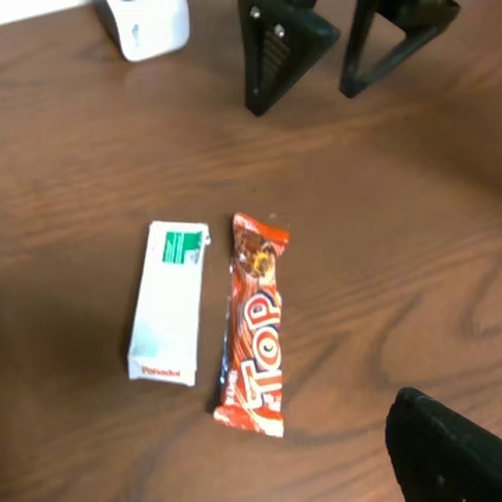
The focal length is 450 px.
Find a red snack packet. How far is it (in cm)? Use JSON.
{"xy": [250, 412], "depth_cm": 33.2}
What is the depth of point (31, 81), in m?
0.51
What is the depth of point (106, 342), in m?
0.36
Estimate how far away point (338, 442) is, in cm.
33.5
